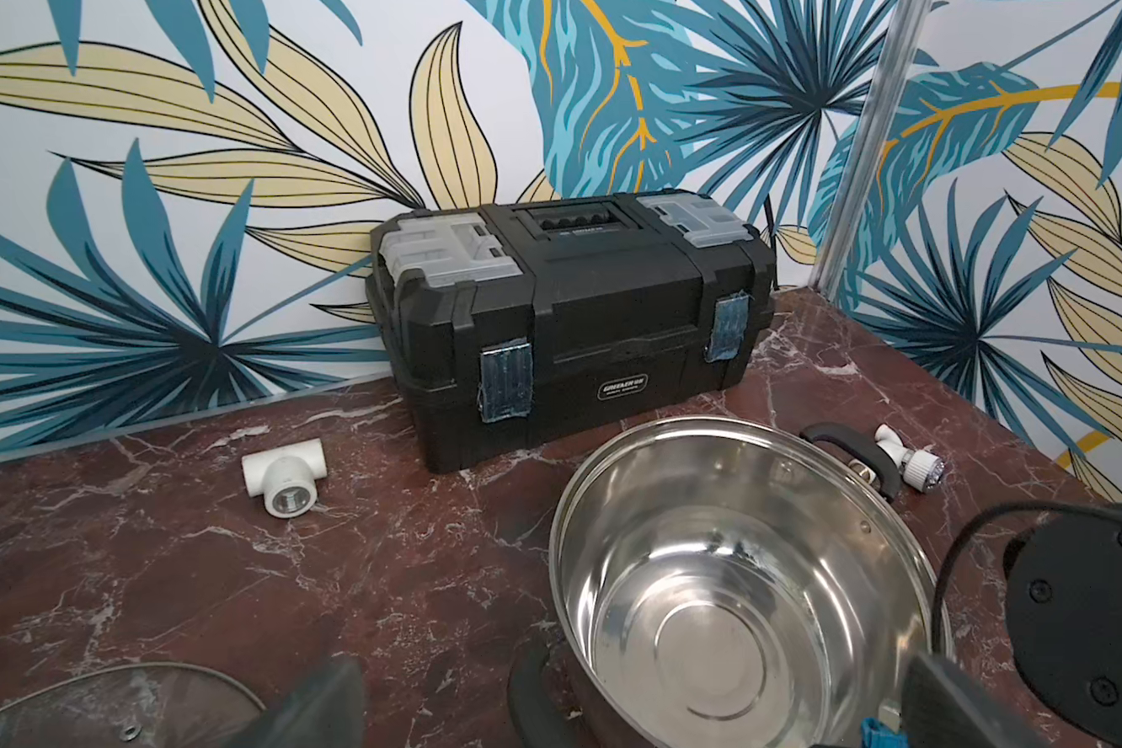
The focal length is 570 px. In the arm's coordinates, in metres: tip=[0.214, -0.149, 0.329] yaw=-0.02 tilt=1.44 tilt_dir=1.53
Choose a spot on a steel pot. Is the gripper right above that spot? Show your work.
Steel pot: at (697, 430)
Spot straight below the gripper: below the image
Offset right in the image: about 0.088 m
Offset up in the image: about 0.310 m
Image right, in the arm's axes = (cos(yaw), sin(yaw)) = (cos(-0.02), sin(-0.02)) = (1.000, -0.020)
Image up, in the arm's axes = (-sin(yaw), cos(yaw)) = (0.020, 1.000)
Move = offset right * image right + offset up * image up = 0.088 * (1.000, -0.020) + 0.310 * (0.020, 1.000) = (0.094, 0.308) m
Goal = tip + move = (0.214, -0.149) + (0.094, 0.308) = (0.308, 0.159) m
Distance to move = sqrt(0.094^2 + 0.308^2) = 0.322 m
Lined up (within 0.02 m)? 0.322 >= 0.02, so no
